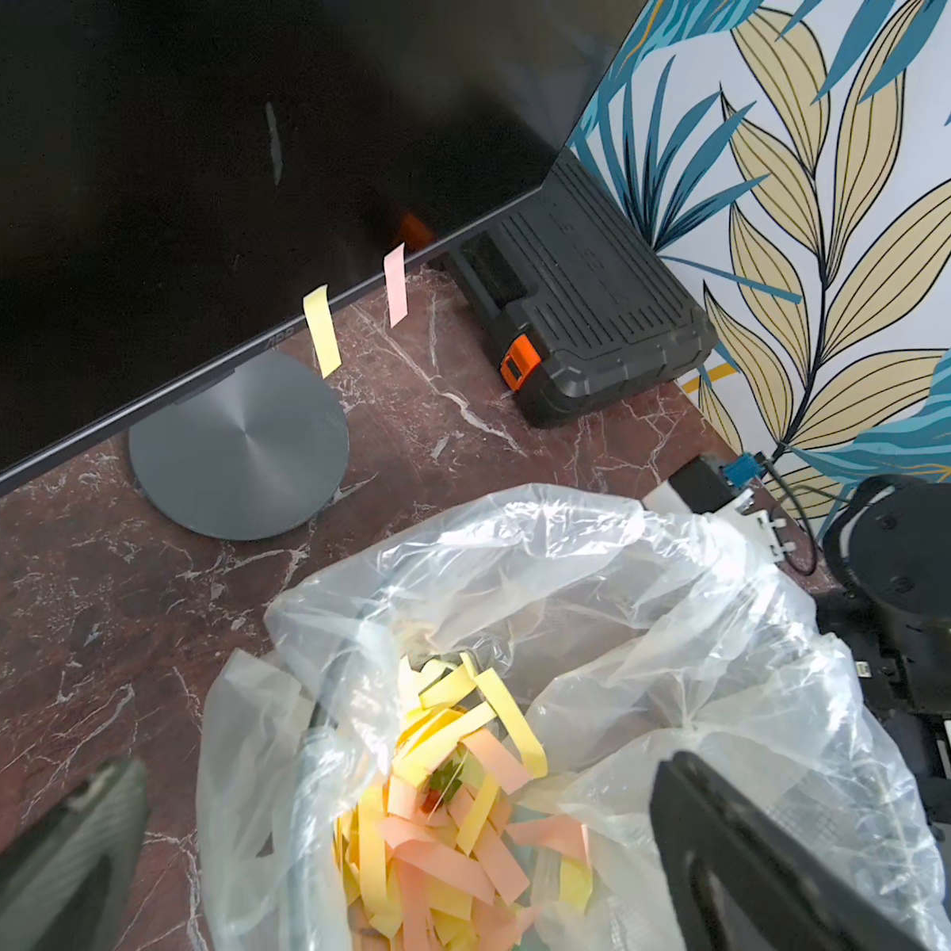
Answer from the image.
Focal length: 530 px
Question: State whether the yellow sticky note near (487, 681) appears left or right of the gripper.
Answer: The answer is right.

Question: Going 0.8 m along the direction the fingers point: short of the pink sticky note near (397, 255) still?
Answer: No.

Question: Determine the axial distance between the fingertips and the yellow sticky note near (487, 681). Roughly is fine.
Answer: Estimated 20 cm.

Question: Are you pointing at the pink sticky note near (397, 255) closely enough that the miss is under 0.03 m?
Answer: No.

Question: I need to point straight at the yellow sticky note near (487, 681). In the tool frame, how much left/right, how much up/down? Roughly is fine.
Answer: It's 6 cm to the right and 19 cm down in the gripper's frame.

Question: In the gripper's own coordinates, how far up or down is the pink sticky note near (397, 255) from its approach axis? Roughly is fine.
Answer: The up/down move of the end effector in its own frame that lines it up with the pink sticky note near (397, 255) is 5 cm up.

